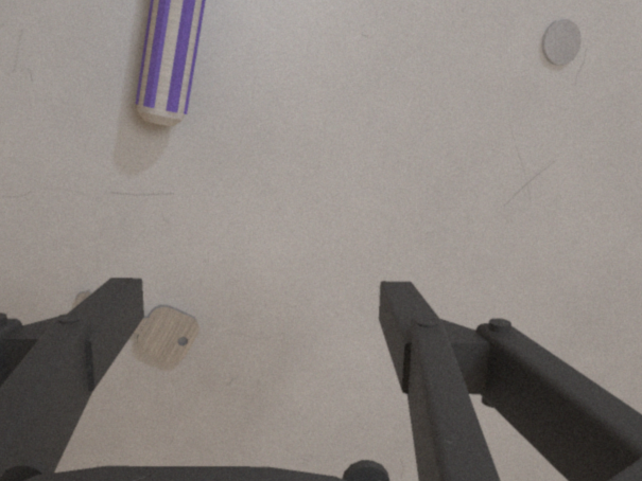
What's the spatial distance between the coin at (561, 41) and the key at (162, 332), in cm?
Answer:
20.7 centimeters
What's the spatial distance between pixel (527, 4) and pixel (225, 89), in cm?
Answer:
13.3 centimeters
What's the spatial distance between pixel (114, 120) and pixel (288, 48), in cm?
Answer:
7.0 centimeters
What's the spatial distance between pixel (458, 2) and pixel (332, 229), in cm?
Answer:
10.5 centimeters
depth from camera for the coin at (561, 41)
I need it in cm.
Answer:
26.7 centimeters
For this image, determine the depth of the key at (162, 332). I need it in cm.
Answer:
24.2 centimeters
